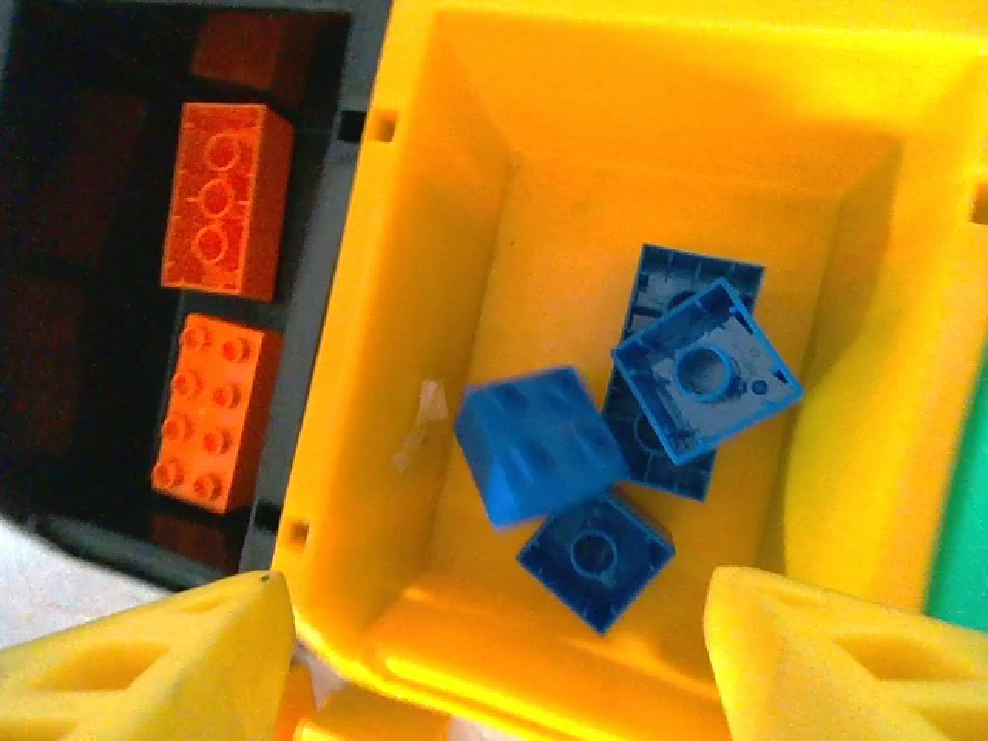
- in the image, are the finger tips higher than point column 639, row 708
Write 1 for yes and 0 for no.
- 1
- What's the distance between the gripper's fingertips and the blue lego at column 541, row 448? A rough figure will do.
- 6 cm
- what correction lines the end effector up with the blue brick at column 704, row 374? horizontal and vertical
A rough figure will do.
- 5 cm to the right, 1 cm up
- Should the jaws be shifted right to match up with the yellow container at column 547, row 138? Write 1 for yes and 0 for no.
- 1
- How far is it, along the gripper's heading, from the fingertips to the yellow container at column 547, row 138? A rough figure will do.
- 12 cm
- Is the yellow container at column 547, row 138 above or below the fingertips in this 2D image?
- above
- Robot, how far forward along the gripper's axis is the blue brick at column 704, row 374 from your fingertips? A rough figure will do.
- 6 cm
